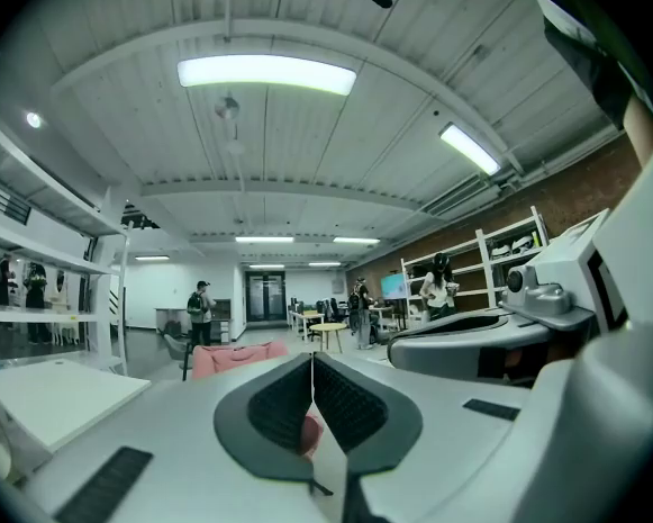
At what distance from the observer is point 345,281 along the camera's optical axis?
578.3cm

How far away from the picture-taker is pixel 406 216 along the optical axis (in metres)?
3.81

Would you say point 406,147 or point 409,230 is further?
point 409,230

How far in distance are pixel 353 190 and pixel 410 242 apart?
290.6 cm

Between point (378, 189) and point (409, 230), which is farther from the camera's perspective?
point (409, 230)

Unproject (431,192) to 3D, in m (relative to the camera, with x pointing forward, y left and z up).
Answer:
(2.991, -2.061, 1.353)

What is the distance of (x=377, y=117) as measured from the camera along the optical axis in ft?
5.03

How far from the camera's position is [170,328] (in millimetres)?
3164

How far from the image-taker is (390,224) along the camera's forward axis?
4350 mm

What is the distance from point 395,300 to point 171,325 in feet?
20.81

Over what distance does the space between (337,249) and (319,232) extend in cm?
125.8

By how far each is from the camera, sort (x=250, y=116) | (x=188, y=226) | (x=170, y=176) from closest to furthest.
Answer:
(x=250, y=116) < (x=170, y=176) < (x=188, y=226)

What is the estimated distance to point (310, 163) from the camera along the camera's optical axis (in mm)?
2182

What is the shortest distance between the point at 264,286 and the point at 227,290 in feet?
4.59

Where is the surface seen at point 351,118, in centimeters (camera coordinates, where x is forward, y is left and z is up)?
(154.6, -28.7, 154.4)

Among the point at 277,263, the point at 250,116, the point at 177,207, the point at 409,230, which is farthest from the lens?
the point at 277,263

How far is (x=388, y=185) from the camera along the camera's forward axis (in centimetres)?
276.9

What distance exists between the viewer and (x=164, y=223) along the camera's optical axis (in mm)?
2500

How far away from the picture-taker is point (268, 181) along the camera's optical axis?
235.8cm

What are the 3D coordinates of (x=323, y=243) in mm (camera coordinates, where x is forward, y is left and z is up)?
(4782, 92, 508)

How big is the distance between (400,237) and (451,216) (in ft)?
6.05

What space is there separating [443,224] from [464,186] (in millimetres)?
1365

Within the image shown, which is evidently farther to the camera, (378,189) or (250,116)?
(378,189)
